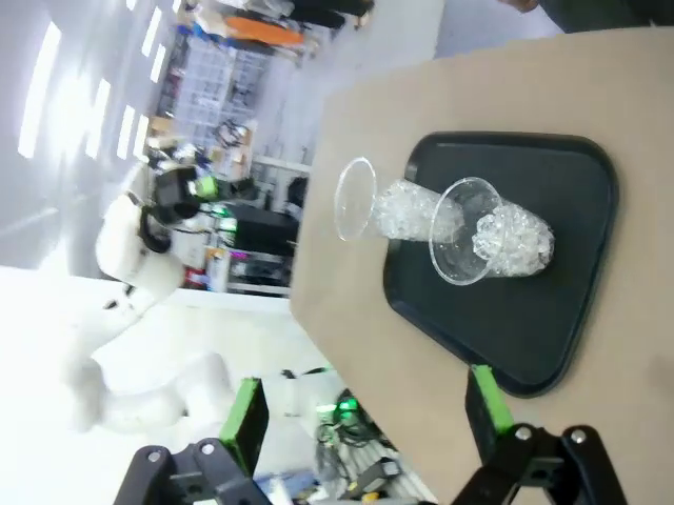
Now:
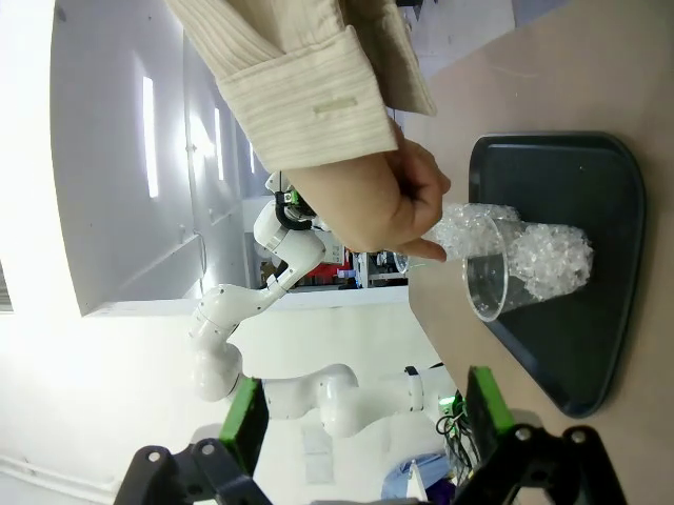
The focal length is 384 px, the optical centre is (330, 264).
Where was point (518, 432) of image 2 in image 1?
on the gripper
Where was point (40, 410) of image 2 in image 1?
out of view
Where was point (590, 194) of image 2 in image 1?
[553, 189]
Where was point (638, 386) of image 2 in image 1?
[597, 366]
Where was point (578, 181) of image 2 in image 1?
[541, 178]
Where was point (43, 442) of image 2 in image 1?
out of view
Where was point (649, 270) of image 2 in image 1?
[613, 258]
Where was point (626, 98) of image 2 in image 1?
[605, 112]
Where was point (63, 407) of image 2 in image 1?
out of view
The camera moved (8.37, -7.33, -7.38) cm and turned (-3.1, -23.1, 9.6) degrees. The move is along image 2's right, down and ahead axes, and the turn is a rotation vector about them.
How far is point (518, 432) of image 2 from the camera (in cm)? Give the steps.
Match in image 1: it moves with the camera, so can't triangulate
Depth ≈ 9.1 cm
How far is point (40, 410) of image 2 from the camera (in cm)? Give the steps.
Match in image 1: out of view, so can't triangulate
Depth ≈ 133.2 cm
